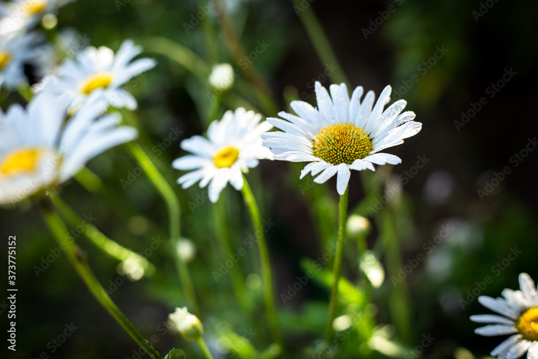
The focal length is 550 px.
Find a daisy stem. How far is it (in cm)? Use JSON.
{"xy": [263, 260], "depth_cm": 20.4}
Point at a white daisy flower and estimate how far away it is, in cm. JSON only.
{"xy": [341, 133], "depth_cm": 17.6}
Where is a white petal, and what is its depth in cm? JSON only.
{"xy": [378, 110], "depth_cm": 17.3}
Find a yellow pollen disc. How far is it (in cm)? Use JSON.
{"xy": [342, 143], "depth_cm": 17.5}
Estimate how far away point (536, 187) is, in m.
0.358
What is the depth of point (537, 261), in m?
0.275
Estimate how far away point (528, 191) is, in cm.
35.8
